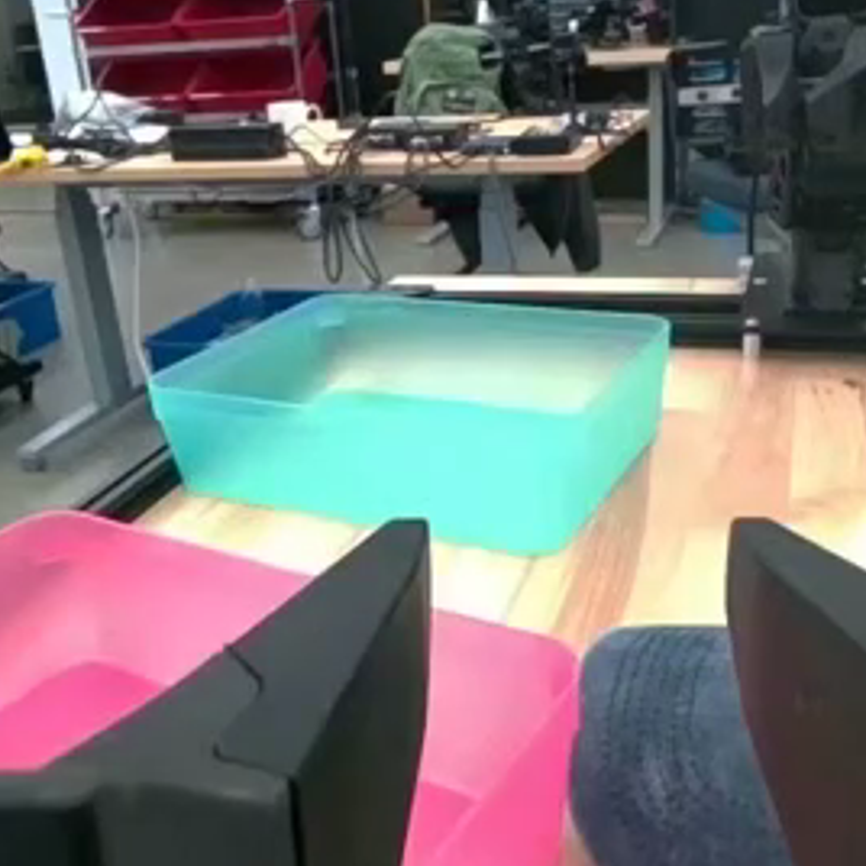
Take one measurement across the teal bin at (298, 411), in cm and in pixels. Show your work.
Physical size ≈ 28.5 cm
Opposite edges: (155, 400), (647, 440)
Size in the image = √((647 − 155)² + (440 − 400)²) = 494 px
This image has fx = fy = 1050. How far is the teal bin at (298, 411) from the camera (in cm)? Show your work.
Depth = focal length × physical size / size in the image = 1050 × 28.5 / 494 = 60.6 cm
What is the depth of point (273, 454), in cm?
58.5
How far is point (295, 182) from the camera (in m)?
2.059
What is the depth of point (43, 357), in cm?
335.7
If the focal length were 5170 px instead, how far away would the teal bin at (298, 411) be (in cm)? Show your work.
Depth = focal length × physical size / size in the image = 5170 × 28.5 / 494 = 298.3 cm
